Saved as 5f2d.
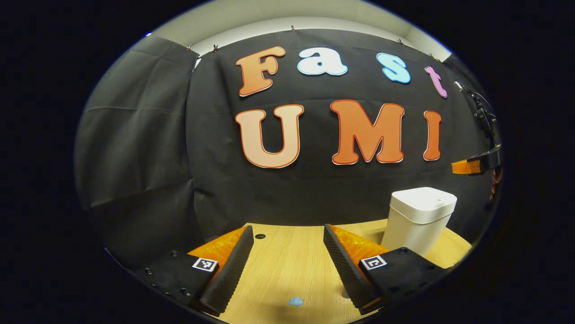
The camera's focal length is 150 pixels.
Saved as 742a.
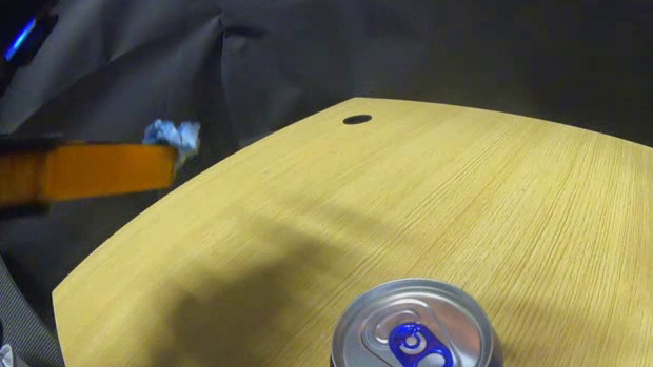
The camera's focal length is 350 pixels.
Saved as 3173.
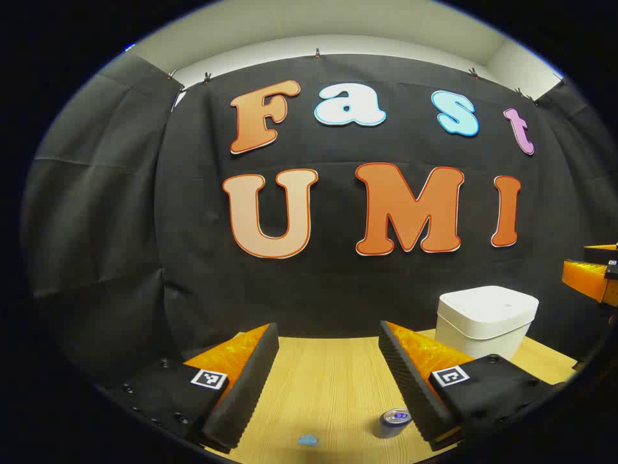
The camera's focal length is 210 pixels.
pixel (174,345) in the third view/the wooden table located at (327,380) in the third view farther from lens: pixel (174,345) in the third view
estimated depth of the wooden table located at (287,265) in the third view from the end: 37.3 cm
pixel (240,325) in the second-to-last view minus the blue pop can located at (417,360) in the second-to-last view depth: 16.1 cm
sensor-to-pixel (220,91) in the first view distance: 70.8 cm
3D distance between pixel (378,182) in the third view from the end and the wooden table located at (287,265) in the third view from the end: 56.2 cm
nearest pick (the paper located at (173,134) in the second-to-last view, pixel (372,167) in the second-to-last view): the paper located at (173,134) in the second-to-last view
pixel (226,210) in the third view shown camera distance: 71.7 cm
